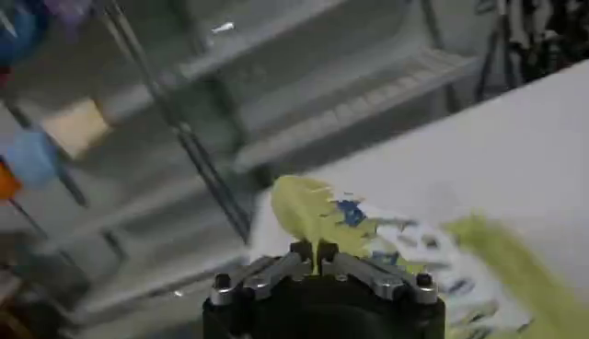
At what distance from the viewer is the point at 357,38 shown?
4.139 ft

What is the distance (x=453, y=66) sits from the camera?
3.198 feet

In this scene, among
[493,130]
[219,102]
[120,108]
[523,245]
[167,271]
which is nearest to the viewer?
[523,245]

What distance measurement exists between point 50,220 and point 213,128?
1046 mm

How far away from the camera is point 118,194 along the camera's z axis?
147.9cm

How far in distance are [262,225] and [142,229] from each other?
1366 millimetres

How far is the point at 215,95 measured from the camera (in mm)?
1332

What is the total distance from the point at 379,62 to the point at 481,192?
1046 mm

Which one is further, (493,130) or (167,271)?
(167,271)

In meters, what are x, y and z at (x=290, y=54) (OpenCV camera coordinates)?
(-0.022, -0.505, 1.293)

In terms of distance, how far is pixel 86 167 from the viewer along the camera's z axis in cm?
142.9

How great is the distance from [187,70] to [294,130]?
1.375 ft

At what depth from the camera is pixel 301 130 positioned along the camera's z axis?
43.39 inches

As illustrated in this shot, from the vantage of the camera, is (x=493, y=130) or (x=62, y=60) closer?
(x=493, y=130)

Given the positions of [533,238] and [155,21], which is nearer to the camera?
[533,238]

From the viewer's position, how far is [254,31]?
920 millimetres

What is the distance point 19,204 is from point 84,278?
0.55 m

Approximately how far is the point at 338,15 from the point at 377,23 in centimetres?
16.6

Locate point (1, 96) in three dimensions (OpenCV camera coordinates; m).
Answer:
(-1.303, -0.341, 1.340)

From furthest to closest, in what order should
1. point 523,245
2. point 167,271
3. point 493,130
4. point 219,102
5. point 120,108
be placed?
point 167,271
point 219,102
point 120,108
point 493,130
point 523,245

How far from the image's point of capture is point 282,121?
1.31 meters

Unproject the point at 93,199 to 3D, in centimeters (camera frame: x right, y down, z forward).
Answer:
(-100.1, 12.9, 149.3)

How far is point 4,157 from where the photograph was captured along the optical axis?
125.2 cm
